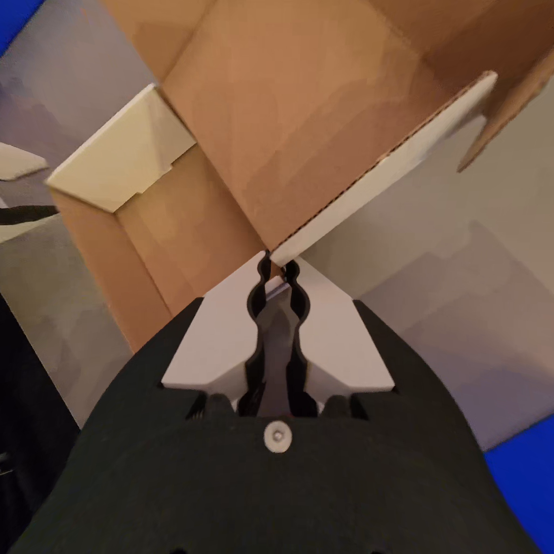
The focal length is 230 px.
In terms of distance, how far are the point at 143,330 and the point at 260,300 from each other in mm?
101

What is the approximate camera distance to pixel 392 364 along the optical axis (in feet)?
0.228

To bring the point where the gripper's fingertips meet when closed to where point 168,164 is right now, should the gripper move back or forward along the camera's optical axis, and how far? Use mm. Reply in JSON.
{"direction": "forward", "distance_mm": 46}

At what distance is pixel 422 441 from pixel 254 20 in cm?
18.3

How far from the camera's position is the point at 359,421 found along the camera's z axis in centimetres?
5.2

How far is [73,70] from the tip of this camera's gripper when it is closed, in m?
0.293

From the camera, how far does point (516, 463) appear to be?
13.5 centimetres

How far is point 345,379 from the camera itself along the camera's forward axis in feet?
0.214

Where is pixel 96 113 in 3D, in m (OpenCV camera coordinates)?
(-0.176, -0.159, 0.226)

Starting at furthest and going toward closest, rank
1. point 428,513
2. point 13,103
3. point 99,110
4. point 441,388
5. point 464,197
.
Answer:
point 13,103 > point 99,110 > point 464,197 > point 441,388 > point 428,513

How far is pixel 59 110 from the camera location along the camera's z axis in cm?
23.5

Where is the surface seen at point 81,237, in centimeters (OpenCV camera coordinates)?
(-13.6, -2.7, 16.1)

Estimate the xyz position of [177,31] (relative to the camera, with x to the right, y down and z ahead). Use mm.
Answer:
(-56, -139, 131)

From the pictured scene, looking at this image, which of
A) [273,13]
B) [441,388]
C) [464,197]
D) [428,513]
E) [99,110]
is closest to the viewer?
[428,513]

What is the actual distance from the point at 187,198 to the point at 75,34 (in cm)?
22.2

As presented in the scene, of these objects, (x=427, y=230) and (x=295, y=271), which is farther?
(x=427, y=230)

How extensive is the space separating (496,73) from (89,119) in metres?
0.309

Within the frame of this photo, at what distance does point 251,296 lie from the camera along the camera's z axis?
0.316ft

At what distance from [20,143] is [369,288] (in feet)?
1.233

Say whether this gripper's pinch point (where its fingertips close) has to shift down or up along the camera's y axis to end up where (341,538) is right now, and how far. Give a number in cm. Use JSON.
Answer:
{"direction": "down", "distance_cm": 5.7}

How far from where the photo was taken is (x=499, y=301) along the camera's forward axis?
0.153 meters

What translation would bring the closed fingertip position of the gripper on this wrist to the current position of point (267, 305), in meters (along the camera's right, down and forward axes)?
(-0.008, 0.037, 0.033)

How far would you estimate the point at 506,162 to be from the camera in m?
0.155

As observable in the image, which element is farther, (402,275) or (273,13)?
(402,275)

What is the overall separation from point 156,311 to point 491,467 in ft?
0.805

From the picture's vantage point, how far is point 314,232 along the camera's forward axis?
103mm
